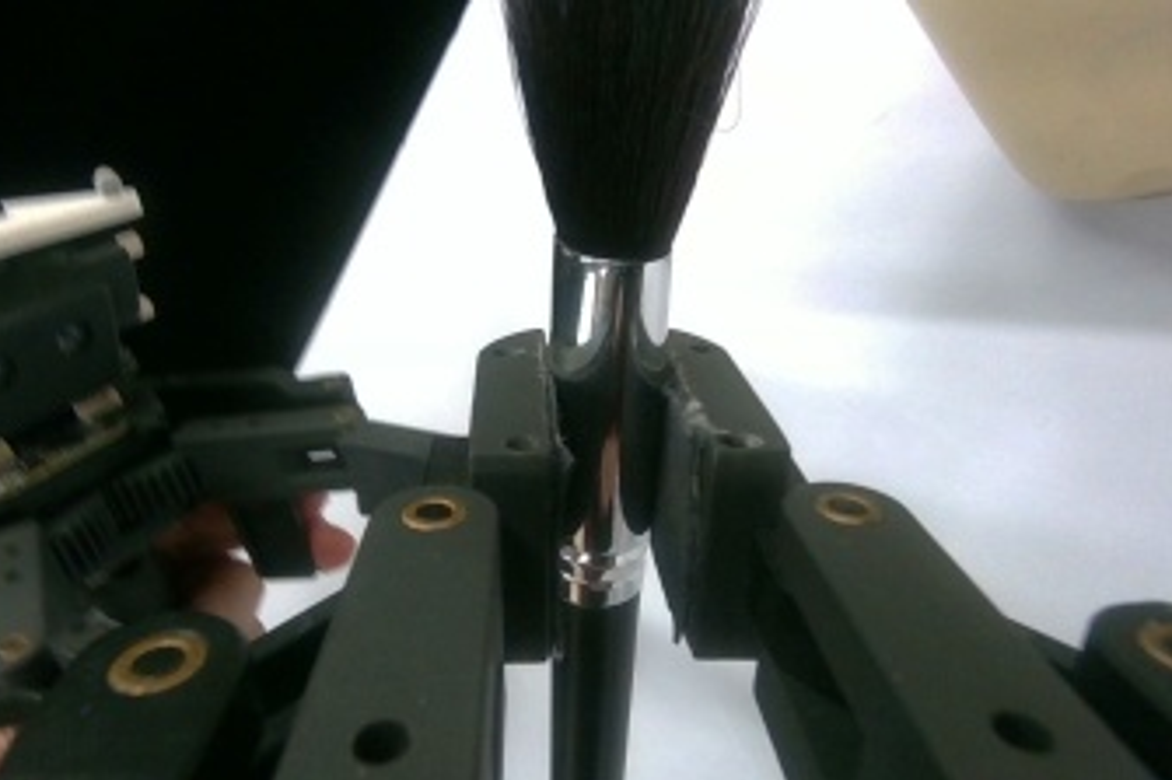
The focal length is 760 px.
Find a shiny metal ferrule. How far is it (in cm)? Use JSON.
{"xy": [610, 292], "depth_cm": 9.1}
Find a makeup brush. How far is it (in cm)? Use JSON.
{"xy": [620, 61], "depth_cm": 7.3}
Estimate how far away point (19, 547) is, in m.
0.154
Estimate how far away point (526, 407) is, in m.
0.089
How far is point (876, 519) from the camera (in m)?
0.074
